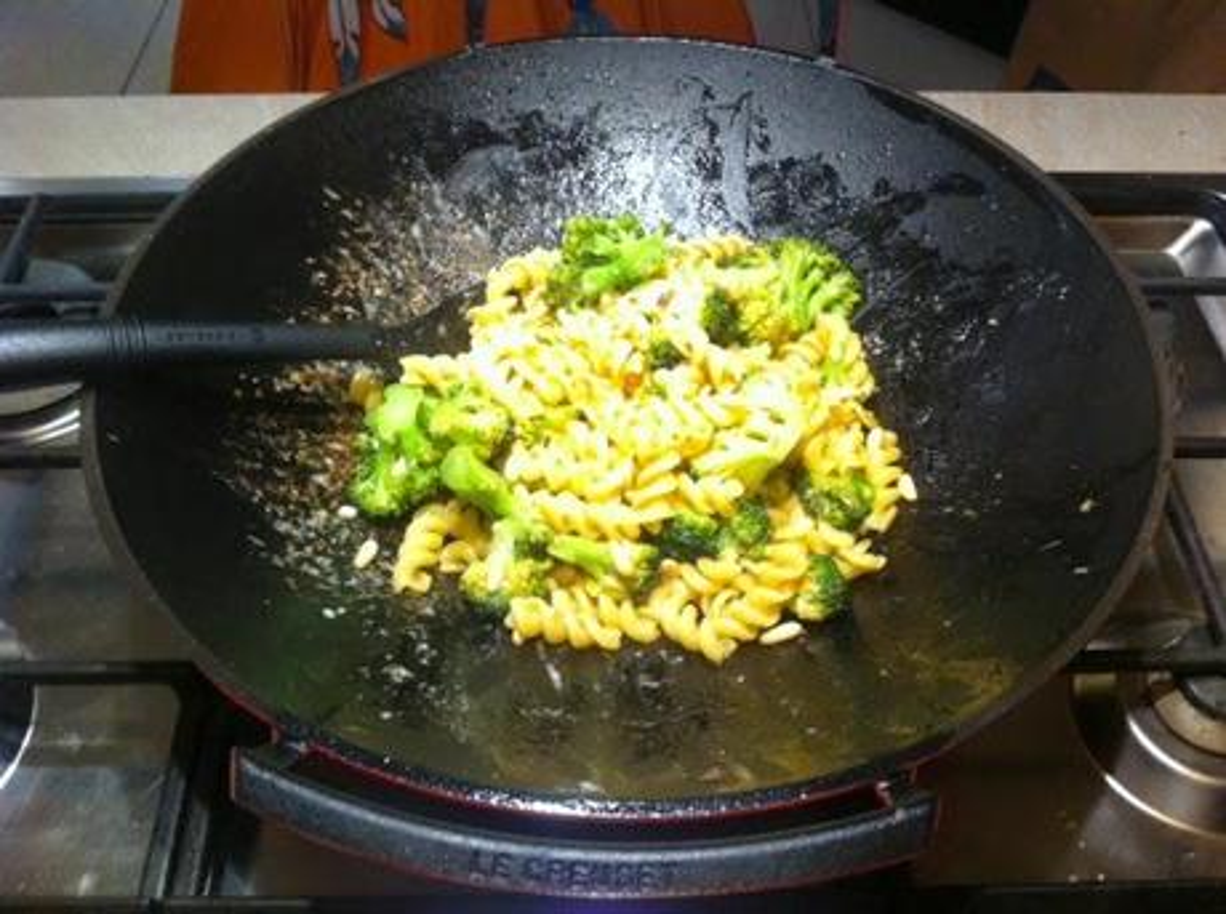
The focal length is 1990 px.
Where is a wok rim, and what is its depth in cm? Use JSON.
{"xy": [715, 798], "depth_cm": 57.0}
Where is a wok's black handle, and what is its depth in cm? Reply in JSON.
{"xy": [579, 859], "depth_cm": 55.3}
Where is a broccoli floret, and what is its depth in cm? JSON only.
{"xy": [787, 291], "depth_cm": 76.6}
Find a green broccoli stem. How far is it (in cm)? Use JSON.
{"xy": [478, 483], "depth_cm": 70.9}
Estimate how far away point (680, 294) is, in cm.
76.0
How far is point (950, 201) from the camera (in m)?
0.77
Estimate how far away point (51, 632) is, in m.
0.70
